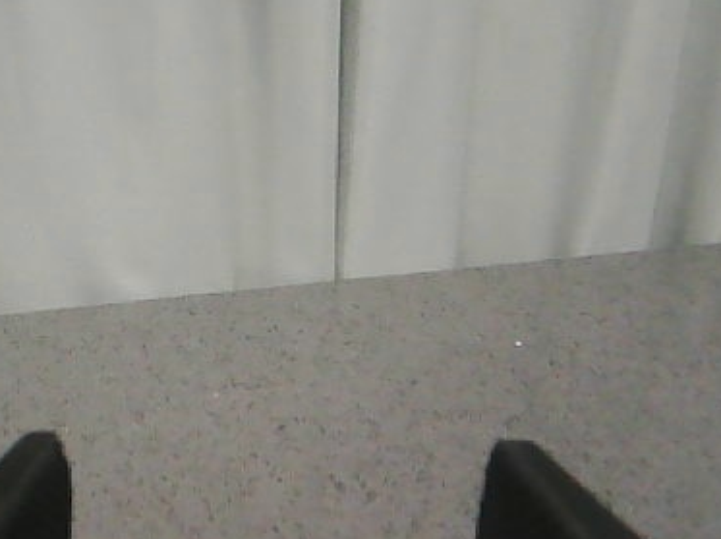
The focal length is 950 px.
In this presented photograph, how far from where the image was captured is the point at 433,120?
635 mm

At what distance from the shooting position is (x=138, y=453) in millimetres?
463

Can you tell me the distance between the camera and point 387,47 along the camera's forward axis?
0.595 meters

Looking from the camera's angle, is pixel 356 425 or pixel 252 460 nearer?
pixel 252 460

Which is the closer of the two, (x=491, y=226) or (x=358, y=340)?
(x=358, y=340)

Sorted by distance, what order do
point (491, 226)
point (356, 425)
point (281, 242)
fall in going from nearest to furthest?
point (356, 425) → point (281, 242) → point (491, 226)

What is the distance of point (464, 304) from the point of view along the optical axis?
640 mm

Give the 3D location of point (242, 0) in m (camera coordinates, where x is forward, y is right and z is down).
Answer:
(0.566, -0.071, -0.162)

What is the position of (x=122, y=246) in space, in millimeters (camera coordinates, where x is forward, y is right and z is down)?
(592, -150, -15)

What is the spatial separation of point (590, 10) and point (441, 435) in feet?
1.091

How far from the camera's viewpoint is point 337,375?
0.546 meters

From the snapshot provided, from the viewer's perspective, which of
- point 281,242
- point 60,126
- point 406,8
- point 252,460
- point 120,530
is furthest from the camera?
point 281,242

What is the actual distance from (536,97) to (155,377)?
34.3cm

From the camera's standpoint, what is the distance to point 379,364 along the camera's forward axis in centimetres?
56.2

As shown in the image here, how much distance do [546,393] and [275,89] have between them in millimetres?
243

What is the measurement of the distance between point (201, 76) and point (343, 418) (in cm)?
21.9

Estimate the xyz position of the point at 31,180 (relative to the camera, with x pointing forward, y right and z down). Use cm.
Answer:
(56.4, -19.9, -5.4)

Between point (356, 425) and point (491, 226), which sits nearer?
point (356, 425)

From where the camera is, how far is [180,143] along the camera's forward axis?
0.574m

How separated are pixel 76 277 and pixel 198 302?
0.079m

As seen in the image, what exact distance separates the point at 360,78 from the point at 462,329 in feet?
0.563

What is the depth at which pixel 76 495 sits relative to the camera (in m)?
0.431

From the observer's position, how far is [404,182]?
64.7cm
